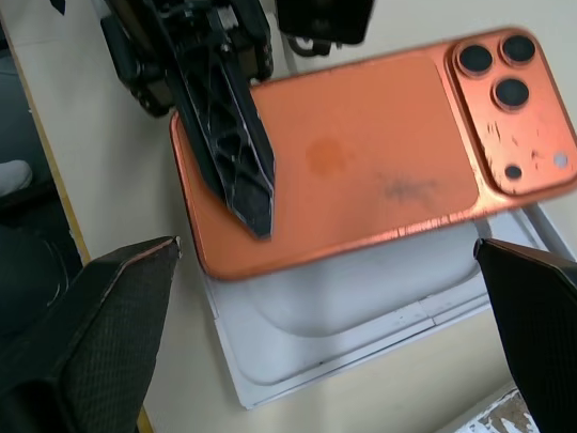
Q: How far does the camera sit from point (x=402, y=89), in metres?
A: 0.187 metres
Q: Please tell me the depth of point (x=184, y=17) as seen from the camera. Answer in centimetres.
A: 16.7 centimetres
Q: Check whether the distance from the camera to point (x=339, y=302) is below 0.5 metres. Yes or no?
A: yes
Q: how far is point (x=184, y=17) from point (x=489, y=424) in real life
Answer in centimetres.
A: 21.7 centimetres
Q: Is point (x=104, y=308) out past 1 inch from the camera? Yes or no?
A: yes
